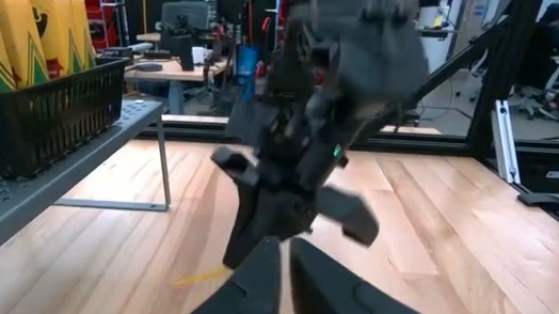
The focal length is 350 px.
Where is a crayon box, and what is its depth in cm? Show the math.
Location: (22, 55)
Edge pixels: (5, 45), (38, 36)
Size in the image = √((38 - 5)² + (45 - 36)²) = 34 px
Physical size ≈ 2.1 cm
Depth = focal length · physical size / size in the image = 350 · 2.1 / 34 = 21.6 cm
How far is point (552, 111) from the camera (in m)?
3.51
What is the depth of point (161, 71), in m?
1.82
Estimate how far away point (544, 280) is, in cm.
34.3
